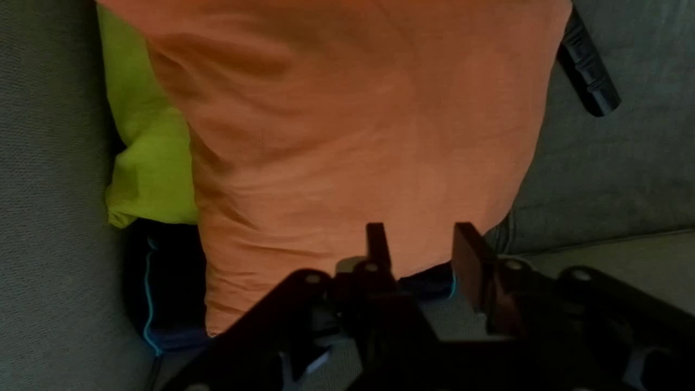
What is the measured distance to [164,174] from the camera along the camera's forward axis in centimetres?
42.2

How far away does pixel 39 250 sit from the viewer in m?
0.361

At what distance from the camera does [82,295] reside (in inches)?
16.07

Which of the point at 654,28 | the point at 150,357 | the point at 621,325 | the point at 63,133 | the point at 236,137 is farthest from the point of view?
the point at 654,28

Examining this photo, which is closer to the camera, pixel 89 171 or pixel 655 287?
pixel 89 171

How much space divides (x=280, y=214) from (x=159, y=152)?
169mm

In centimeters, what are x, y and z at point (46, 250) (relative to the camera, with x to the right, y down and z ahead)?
(-27.9, 4.8, 36.7)

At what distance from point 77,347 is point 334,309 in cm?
41.9

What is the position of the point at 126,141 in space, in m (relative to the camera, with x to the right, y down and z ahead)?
(-0.230, -0.058, 0.411)

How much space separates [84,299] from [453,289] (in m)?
0.491

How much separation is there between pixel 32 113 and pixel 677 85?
91.4 centimetres

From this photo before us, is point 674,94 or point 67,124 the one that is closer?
point 67,124

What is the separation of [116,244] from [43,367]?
0.133 metres

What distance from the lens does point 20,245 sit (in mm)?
344

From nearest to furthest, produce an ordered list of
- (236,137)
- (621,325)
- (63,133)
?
1. (621,325)
2. (236,137)
3. (63,133)

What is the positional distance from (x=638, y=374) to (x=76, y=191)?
0.452 meters

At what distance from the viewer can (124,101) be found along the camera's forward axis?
40.1 cm

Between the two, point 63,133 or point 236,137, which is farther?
point 63,133

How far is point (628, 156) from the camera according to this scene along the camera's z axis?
74.5 centimetres

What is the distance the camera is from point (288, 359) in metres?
0.100

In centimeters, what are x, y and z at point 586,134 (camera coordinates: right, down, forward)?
(42.2, -11.2, 71.1)

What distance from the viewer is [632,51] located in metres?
0.646

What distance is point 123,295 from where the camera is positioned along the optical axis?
1.519ft
